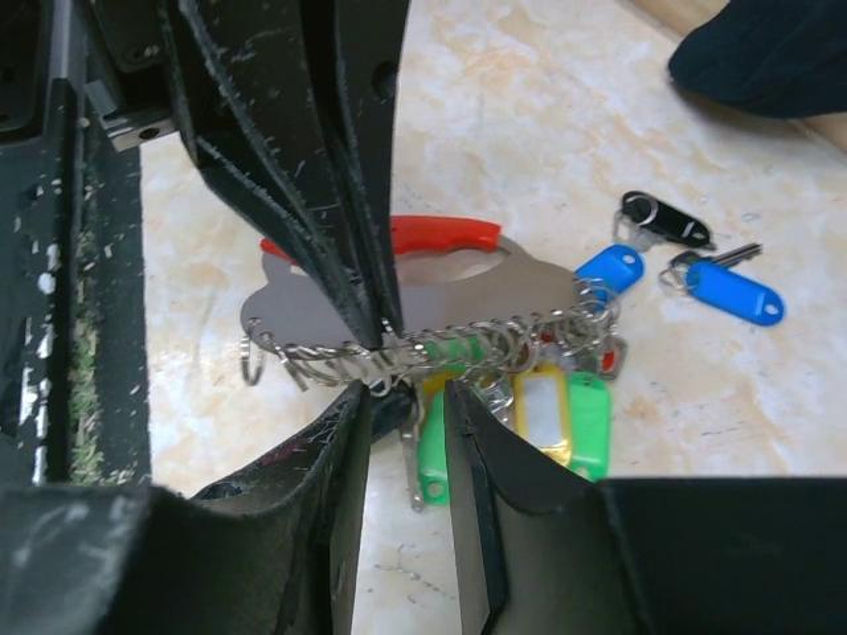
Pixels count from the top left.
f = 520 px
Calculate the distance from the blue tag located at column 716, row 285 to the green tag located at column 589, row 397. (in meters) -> About 0.089 meters.
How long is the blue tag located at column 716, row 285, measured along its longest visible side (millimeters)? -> About 49 millimeters.
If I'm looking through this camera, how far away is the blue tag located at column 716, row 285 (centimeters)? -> It's about 24.7 centimeters away.
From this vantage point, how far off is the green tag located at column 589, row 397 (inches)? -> 8.8 inches.
